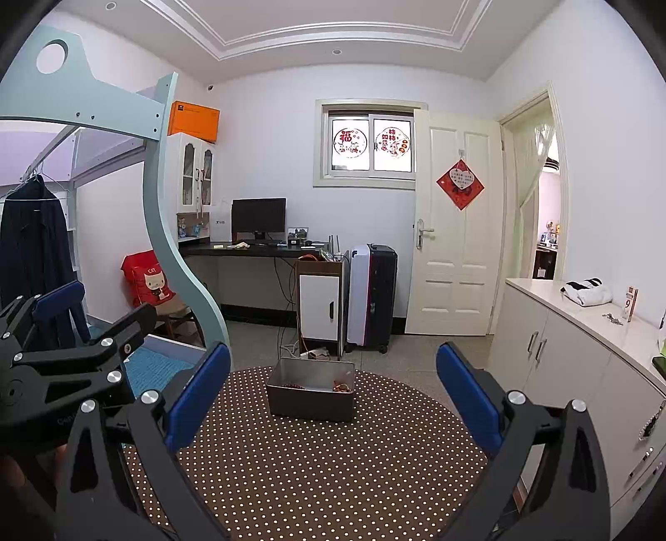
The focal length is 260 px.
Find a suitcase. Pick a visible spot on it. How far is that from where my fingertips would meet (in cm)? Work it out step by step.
Where the fingertips would meet: pixel (334, 343), depth ≈ 12.9 cm
Suitcase: pixel (373, 273), depth ≈ 180.3 cm
Ahead = object depth − fingertip depth = 180.3 − 12.9 = 167.4 cm
Right of the fingertips ≈ 28.7 cm
Down from the fingertips ≈ -3.0 cm
Total distance = √(ahead² + right² + down²) = √(167.4² + 28.7² + (-3.0)²) = 169.9 cm
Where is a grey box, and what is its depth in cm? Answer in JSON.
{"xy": [317, 403], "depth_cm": 38.2}
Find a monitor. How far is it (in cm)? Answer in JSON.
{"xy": [260, 217], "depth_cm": 222.2}
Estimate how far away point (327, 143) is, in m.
2.209
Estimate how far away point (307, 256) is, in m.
1.736
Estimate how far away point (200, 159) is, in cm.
201.5
